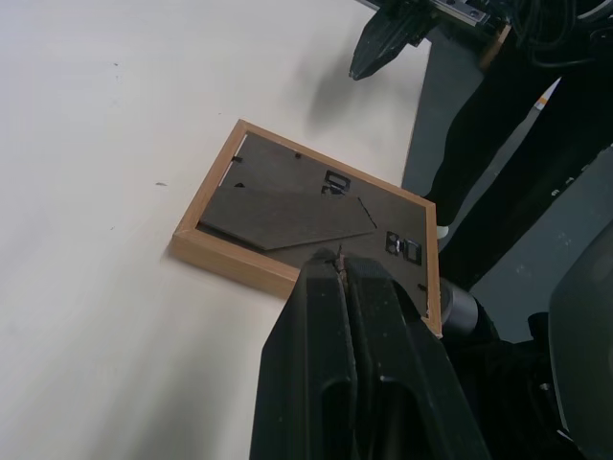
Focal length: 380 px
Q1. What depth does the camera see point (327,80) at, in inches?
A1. 15.3 inches

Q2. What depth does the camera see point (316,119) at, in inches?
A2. 13.4 inches

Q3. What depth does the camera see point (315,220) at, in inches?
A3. 9.2 inches

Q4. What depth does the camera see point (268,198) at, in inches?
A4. 9.2 inches

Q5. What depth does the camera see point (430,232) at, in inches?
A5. 10.6 inches

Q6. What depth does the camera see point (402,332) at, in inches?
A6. 2.6 inches

